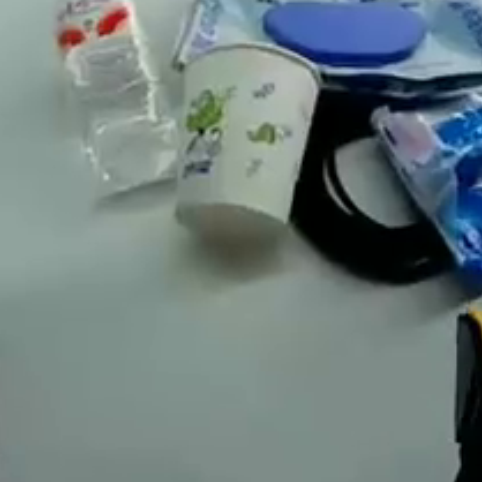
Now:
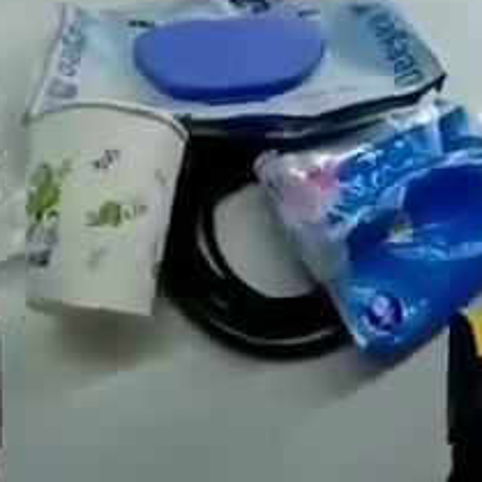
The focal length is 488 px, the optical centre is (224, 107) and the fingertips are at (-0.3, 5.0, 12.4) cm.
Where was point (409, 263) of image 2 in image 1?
out of view
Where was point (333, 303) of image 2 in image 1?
[437, 229]
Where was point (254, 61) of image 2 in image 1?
[370, 35]
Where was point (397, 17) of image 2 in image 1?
out of view
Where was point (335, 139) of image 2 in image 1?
[433, 106]
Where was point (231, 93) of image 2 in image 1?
[352, 58]
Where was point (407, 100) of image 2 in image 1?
out of view
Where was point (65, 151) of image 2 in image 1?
[228, 80]
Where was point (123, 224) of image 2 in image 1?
[276, 143]
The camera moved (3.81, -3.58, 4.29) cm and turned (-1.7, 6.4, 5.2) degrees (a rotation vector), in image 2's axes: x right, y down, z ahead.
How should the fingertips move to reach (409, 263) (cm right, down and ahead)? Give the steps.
Same point in image 1: out of view, so can't triangulate
Estimated depth ~ 19.8 cm
Right of the camera ~ 8.2 cm
Down from the camera ~ 6.9 cm
From the fingertips = (right, down, depth) - fingertips = (8.2, 6.9, 19.8) - (-0.3, 5.0, 12.4) = (8.5, 1.9, 7.4) cm
If I closed now, would that point be between the fingertips? no
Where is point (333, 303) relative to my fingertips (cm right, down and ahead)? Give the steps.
Same point in image 1: (437, 229)
Lens distortion: large, but it has little effect on this depth
Corrected for the turn = (437, 229) rotated by (1.7, -6.4, -5.2) degrees = (383, 193)
Shift in y = 193 - 303 = -110 px
Pixels from centre = 193 - 107 = 86 px
Depth = (focal length * move down - pixels from centre * move ahead) / shift = (488 * (-3.58) - 86 * 4.29) / (-110) = (-1747.04 - 368.94) / (-110) = -2115.98 / (-110) = 19.2 cm
Right of the camera ~ 4.6 cm
Down from the camera ~ 8.4 cm
From the fingertips = (right, down, depth) - fingertips = (4.6, 8.4, 19.2) - (-0.3, 5.0, 12.4) = (4.9, 3.4, 6.8) cm
If I closed now, would that point be between the fingertips? no
